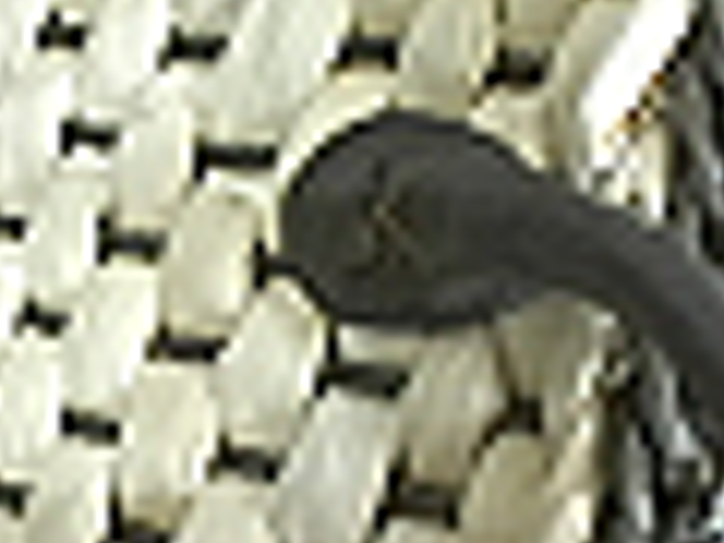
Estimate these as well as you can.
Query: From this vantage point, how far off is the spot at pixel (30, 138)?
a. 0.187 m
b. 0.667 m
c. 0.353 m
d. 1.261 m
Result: a
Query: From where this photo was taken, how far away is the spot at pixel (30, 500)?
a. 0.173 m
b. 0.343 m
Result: a
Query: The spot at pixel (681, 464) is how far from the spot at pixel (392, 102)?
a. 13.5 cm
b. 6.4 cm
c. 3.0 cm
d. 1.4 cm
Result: b
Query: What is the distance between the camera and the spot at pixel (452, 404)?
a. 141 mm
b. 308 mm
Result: a
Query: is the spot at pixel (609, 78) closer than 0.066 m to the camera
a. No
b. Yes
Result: a
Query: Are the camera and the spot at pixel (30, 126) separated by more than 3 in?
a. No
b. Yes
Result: b
